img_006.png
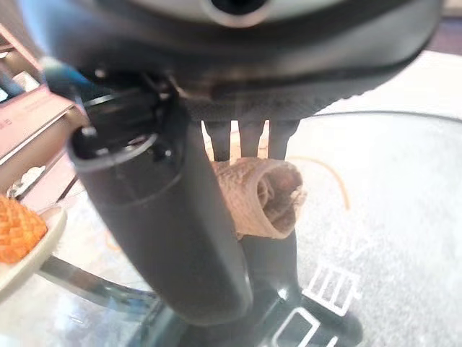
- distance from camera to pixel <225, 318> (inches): 4
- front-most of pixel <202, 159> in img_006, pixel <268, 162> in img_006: pixel <202, 159> in img_006
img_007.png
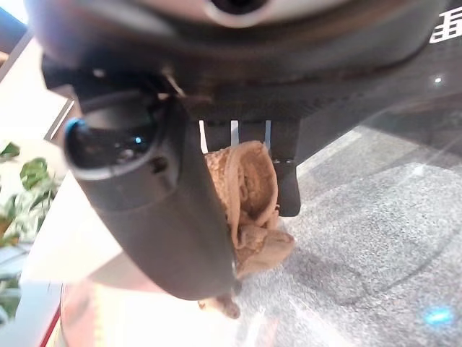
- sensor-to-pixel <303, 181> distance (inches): 22
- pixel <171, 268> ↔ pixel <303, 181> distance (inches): 21
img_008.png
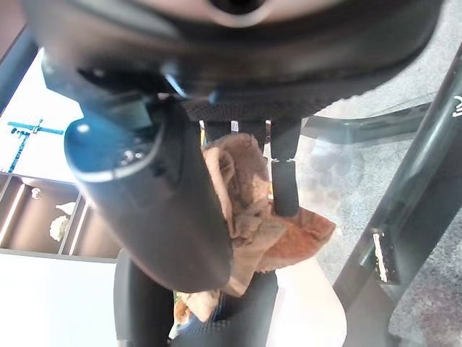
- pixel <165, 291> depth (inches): 5
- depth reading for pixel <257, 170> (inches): 4
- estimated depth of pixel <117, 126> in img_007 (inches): 2
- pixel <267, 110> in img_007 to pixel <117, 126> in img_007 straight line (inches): 2
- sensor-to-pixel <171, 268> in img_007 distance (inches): 3
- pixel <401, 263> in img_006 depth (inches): 4
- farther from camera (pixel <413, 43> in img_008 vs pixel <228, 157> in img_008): pixel <228, 157> in img_008
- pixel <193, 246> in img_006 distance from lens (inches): 3
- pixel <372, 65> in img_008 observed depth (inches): 2
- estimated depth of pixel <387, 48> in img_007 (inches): 2
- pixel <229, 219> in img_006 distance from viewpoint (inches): 3
